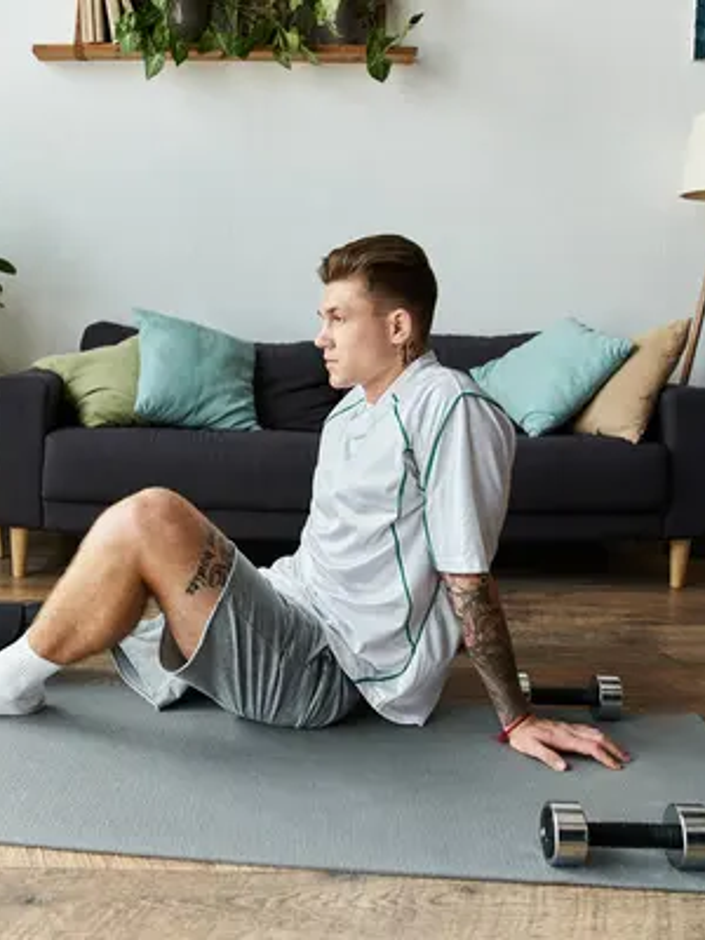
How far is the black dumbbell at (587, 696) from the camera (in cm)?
231.2
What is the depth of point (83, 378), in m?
3.76
